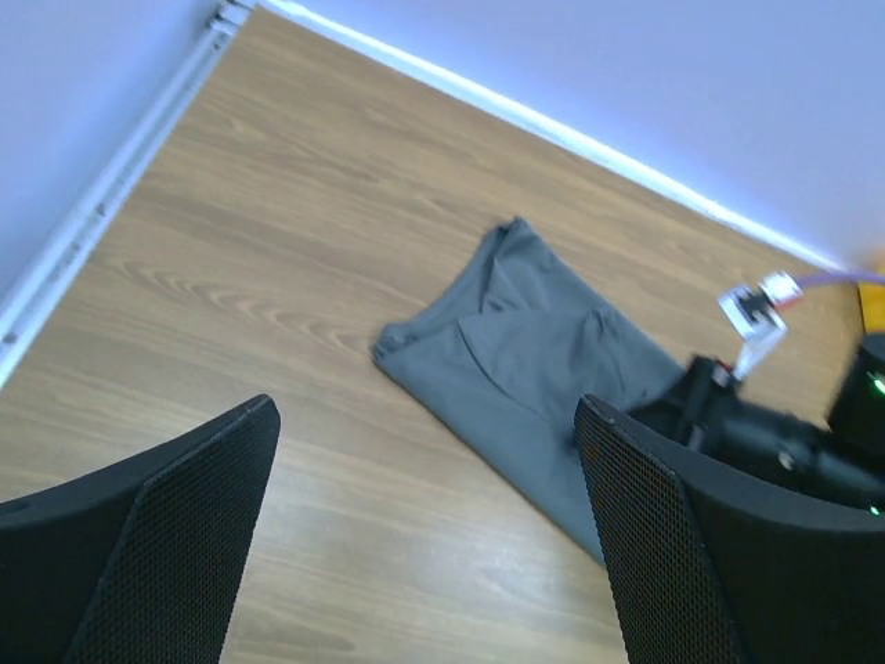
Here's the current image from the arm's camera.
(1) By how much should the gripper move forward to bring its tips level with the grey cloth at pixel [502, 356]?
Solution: ~21.4cm
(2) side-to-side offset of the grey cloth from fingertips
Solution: 5.6cm to the right
